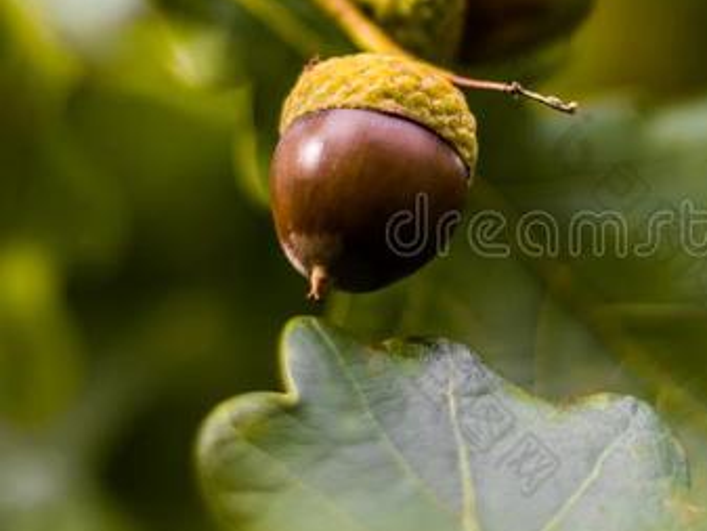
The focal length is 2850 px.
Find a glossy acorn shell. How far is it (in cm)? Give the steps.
Position in the image: (363, 198)
Edges: (273, 210), (468, 179)
Apparent size = √((468 − 273)² + (210 − 179)²) = 197 px
True size ≈ 1.5 cm
Distance from the camera = focal length × true size / apparent size = 2850 × 1.5 / 197 = 21.7 cm
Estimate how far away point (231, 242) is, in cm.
29.6
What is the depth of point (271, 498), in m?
0.212
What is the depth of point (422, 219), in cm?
21.6
